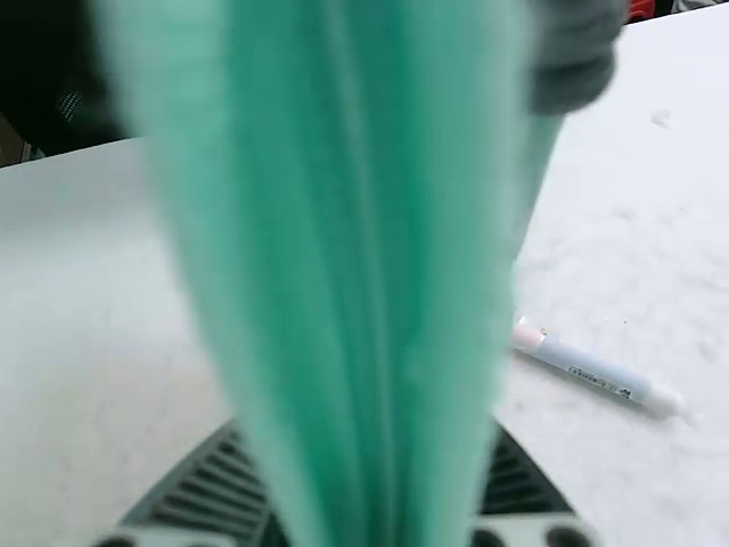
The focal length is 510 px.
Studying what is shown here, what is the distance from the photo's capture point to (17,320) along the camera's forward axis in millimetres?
299

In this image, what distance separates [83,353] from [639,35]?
19.14 inches

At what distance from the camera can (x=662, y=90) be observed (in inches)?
15.07

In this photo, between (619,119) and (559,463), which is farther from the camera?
(619,119)

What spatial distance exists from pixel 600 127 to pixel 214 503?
37.0cm

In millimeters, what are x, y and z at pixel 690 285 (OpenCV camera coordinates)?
(167, 5, 264)

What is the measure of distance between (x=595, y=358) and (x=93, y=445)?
0.236 metres

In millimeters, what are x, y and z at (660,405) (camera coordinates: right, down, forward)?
(128, 56, 224)

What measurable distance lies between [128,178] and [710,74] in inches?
17.49

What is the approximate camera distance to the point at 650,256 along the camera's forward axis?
11.02 inches

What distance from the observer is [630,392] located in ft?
0.753

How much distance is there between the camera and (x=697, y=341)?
0.802 feet

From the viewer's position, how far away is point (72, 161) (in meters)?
0.401

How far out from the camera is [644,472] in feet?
0.680

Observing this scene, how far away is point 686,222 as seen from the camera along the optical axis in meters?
0.292

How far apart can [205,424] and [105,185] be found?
0.224m

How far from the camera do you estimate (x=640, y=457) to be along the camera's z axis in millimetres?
211

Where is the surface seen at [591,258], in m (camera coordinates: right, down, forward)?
(0.126, -0.010, 0.286)

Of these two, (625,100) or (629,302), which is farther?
(625,100)

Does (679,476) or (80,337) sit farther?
(80,337)
